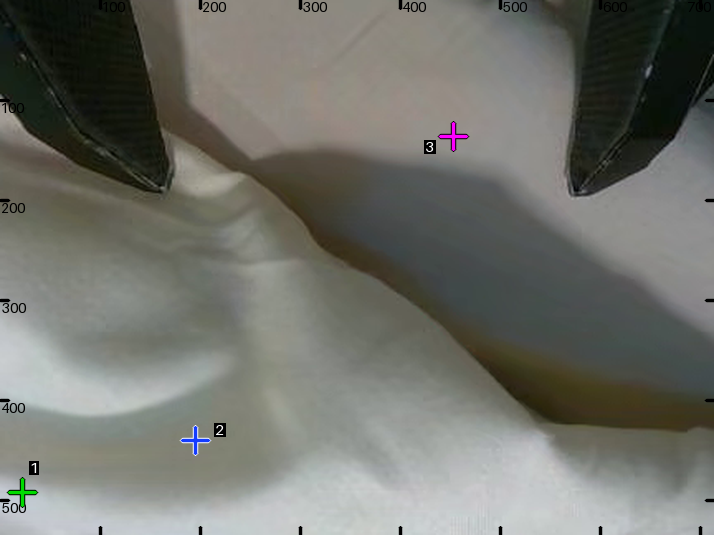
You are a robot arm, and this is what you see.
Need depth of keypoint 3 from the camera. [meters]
0.118

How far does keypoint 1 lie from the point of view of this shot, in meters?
0.093

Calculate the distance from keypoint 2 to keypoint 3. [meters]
0.064

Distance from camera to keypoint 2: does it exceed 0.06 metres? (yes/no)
yes

